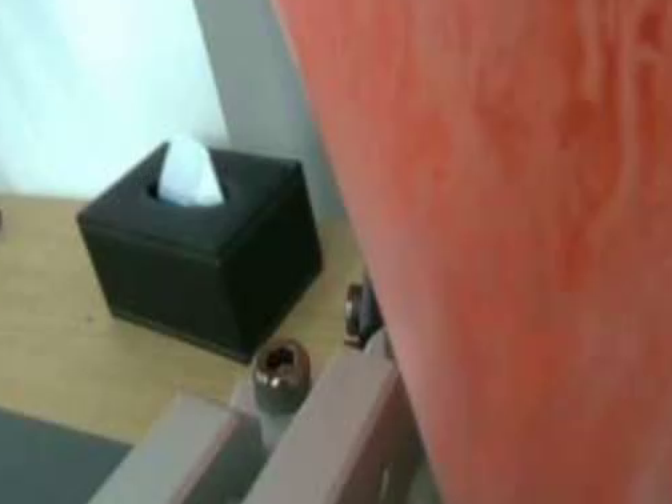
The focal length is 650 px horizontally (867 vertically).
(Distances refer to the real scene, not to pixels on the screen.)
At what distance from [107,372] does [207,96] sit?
248 millimetres

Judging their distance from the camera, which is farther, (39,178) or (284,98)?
(39,178)

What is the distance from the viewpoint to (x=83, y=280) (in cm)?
78.4

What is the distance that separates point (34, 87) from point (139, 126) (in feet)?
0.576

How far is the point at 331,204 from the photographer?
0.906 metres

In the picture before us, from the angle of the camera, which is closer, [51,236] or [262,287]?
[262,287]

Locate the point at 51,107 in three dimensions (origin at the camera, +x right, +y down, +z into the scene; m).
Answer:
(-0.373, -0.146, 0.894)

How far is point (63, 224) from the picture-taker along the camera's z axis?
0.895m

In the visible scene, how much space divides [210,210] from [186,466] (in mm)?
548

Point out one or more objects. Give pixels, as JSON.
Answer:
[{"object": "cup", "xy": [594, 96]}]

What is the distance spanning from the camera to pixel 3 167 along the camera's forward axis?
1.010 metres

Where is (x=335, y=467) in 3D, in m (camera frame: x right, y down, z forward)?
(0.000, 0.018, 0.074)

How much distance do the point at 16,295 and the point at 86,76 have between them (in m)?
0.212

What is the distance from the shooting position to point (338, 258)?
0.682 m

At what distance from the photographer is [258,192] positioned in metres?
0.618

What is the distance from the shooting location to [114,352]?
2.217 feet

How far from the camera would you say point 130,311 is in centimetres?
68.7
